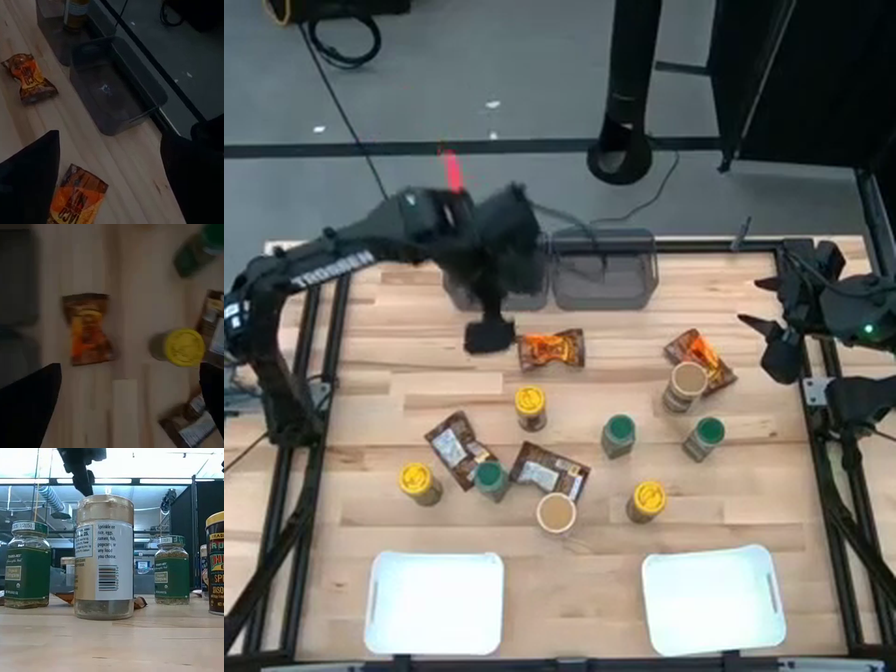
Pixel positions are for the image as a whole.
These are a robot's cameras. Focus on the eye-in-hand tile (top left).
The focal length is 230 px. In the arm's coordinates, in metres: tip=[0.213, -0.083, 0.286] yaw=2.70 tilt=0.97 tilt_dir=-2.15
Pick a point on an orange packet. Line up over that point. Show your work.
Orange packet: at (76, 200)
Spot straight below the gripper: (61, 218)
Offset right in the picture ≈ 0.021 m
Offset up in the picture ≈ 0.026 m
Picture right, in the arm's axes = (cos(yaw), sin(yaw)) = (cos(2.70), sin(2.70)) = (-0.904, 0.427)
Picture up, in the arm's axes = (-sin(yaw), cos(yaw)) = (-0.427, -0.904)
Move = offset right × picture right + offset up × picture up = 0.021 × (-0.904, 0.427) + 0.026 × (-0.427, -0.904) = (-0.030, -0.015) m
Goal = tip + move = (0.213, -0.083) + (-0.030, -0.015) = (0.183, -0.098) m
Distance to move = √((-0.030)² + (-0.015)²) = 0.034 m
Lined up to begin with (within 0.02 m)? 0.034 ≥ 0.02, so no
